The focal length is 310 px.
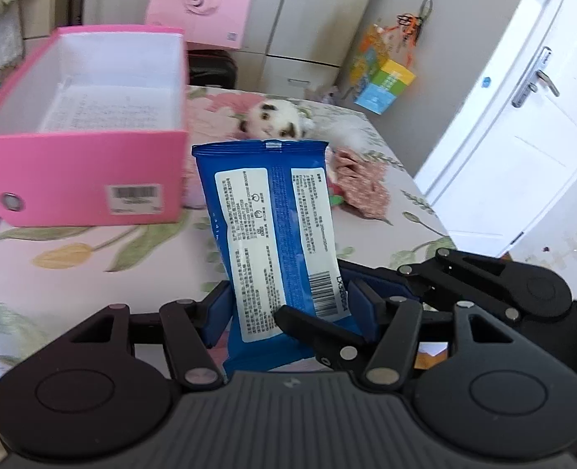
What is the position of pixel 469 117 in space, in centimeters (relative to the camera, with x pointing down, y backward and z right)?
(-31.2, -69.8, 49.7)

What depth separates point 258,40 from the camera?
3.248ft

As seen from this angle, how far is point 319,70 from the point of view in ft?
3.88

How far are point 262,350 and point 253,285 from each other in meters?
0.03

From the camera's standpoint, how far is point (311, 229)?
0.554 feet

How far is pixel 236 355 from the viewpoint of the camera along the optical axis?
13.9cm

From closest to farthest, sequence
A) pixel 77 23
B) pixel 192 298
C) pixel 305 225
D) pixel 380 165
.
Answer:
pixel 305 225 → pixel 192 298 → pixel 380 165 → pixel 77 23

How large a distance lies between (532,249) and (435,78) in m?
1.16

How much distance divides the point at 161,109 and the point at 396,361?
0.44 m

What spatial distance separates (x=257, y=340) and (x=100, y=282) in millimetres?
169

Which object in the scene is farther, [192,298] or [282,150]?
[192,298]

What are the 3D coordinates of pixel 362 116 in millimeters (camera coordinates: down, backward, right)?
(-243, -598, 155)

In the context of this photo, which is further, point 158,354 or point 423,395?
point 158,354

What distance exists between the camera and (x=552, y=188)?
102.2cm

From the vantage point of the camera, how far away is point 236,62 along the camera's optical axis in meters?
1.04

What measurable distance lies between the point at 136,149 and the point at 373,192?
0.909 feet

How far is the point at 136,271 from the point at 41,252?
0.10 meters

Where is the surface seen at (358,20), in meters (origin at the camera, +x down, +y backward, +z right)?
(-0.863, -1.017, 0.288)

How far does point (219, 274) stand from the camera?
0.28 meters

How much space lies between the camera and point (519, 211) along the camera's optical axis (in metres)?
1.12

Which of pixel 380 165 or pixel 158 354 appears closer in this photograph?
pixel 158 354

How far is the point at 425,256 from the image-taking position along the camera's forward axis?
379 millimetres

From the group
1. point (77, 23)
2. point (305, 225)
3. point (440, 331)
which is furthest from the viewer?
point (77, 23)
